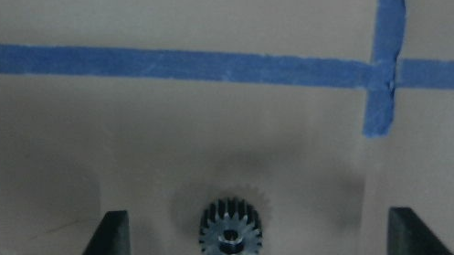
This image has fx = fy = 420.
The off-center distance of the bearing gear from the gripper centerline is 9 mm left.
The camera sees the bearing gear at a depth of 147 mm.
